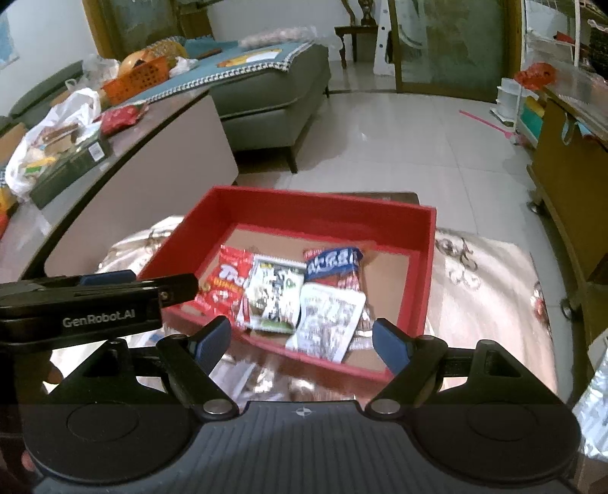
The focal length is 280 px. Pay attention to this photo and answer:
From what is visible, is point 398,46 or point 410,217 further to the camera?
point 398,46

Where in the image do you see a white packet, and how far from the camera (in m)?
(330,319), 0.256 m

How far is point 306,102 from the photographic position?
90.6 centimetres

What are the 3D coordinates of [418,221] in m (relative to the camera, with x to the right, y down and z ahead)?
(0.123, -0.039, 0.283)

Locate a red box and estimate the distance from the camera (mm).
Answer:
(315, 212), 333 mm

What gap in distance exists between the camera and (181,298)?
15.5 centimetres

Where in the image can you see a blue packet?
(334, 262)

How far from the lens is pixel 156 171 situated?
1.642 feet

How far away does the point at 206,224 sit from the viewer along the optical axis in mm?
361

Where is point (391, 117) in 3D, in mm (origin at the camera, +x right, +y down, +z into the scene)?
(423, -676, 1197)

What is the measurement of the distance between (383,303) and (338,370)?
0.122 meters

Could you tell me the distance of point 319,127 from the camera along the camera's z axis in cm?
121.1

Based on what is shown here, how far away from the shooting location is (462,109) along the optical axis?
119.4cm

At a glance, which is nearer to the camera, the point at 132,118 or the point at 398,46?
the point at 132,118

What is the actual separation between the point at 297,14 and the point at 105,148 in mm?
2777

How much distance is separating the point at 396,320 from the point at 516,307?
14.3 cm

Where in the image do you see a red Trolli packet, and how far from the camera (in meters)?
(228, 282), 0.304 meters

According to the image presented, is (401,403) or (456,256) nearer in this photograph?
(401,403)

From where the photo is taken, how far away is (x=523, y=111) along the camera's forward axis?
763mm

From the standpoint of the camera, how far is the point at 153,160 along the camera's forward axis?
0.487 metres

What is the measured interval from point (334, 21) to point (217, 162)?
248.0 centimetres
